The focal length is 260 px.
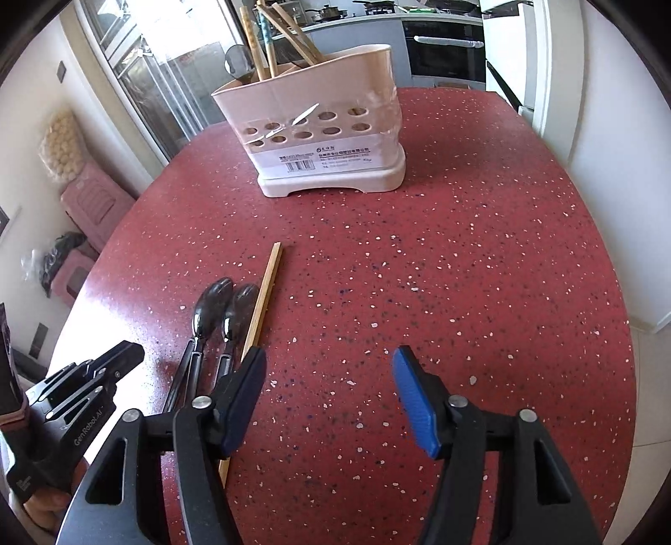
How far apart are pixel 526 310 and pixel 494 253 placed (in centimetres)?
5.0

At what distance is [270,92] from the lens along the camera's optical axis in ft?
0.51

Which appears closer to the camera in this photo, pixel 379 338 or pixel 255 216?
pixel 379 338

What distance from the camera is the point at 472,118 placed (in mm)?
283

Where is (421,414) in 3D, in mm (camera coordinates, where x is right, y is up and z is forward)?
(31, -42, 74)

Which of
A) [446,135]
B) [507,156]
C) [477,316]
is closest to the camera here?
[477,316]

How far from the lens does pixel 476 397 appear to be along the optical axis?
0.12m

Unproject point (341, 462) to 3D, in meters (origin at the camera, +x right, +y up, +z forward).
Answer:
(0.007, -0.100, 0.121)

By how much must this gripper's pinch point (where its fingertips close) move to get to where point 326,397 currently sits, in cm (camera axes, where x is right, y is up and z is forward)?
(-0.3, -3.0, 1.6)

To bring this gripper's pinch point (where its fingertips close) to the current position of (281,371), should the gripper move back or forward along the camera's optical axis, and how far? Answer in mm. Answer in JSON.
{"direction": "forward", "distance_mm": 32}

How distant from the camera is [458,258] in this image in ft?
0.56

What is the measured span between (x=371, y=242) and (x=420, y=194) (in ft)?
0.24

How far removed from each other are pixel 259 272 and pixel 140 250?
23.8 centimetres

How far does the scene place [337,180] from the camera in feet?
0.74

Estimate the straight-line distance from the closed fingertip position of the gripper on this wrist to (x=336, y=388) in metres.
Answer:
0.03

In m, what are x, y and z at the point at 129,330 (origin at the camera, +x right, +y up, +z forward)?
(-0.222, -0.049, 0.222)

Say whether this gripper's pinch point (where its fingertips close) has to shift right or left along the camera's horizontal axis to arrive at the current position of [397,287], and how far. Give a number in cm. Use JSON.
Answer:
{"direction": "right", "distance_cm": 4.6}

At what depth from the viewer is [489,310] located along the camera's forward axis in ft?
0.48

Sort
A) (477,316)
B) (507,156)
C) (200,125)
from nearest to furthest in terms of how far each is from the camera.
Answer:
(477,316) → (507,156) → (200,125)

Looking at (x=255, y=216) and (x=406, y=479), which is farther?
(x=255, y=216)

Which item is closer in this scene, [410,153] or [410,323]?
[410,323]

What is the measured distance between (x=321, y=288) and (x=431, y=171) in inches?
6.59

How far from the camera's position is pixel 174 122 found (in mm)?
760

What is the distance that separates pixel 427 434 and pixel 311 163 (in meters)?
0.22

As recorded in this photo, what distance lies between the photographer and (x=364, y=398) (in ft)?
0.46

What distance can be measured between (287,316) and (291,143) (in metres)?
0.15

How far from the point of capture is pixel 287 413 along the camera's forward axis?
14.4cm
